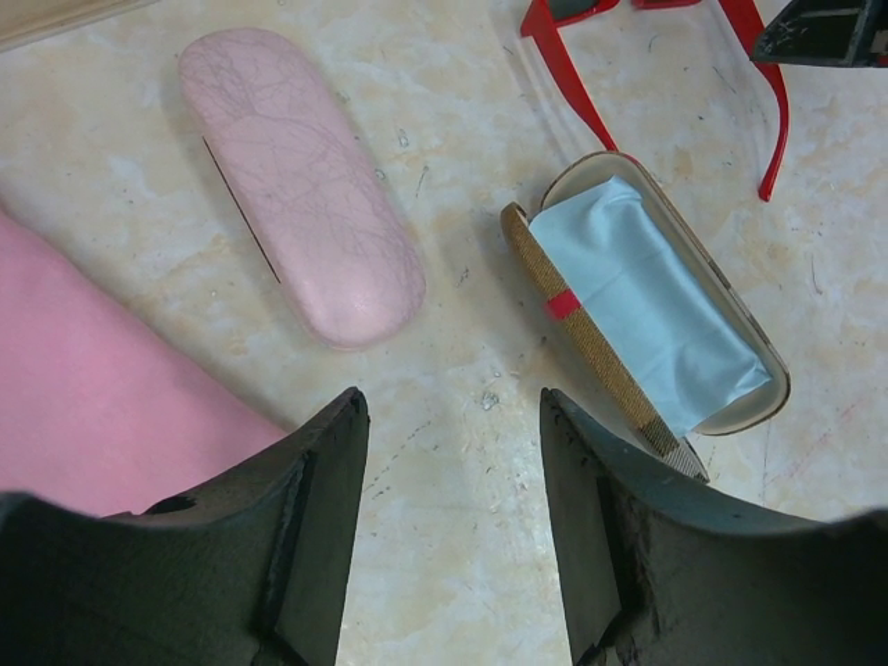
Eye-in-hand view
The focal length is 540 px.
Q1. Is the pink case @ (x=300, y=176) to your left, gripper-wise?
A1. yes

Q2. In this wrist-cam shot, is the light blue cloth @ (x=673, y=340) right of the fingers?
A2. yes

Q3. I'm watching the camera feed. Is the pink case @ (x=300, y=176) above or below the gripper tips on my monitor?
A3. above

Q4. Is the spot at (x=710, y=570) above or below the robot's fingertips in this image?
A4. below

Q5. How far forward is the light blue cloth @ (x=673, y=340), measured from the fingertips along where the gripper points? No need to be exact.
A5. ~10 cm

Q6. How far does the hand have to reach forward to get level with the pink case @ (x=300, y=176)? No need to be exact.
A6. ~12 cm

